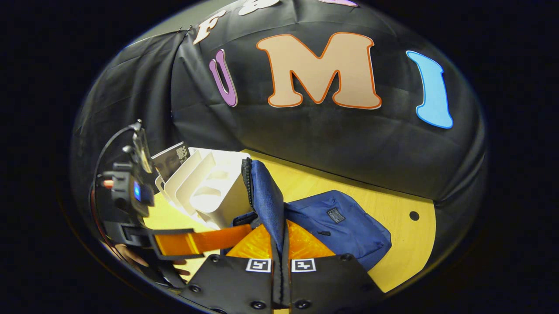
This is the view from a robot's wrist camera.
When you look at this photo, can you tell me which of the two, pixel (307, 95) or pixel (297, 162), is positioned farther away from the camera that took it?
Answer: pixel (297, 162)
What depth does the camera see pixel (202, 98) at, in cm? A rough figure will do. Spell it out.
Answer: sixty-eight centimetres
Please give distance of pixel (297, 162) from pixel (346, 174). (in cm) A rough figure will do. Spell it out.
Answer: twenty-two centimetres
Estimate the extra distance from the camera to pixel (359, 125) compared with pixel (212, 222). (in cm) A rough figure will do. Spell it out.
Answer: five centimetres
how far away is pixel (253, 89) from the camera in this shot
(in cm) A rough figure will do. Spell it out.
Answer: forty-five centimetres
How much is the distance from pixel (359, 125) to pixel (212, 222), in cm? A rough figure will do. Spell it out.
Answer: fifty-four centimetres
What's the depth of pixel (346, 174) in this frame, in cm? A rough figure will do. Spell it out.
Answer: fifty-one centimetres
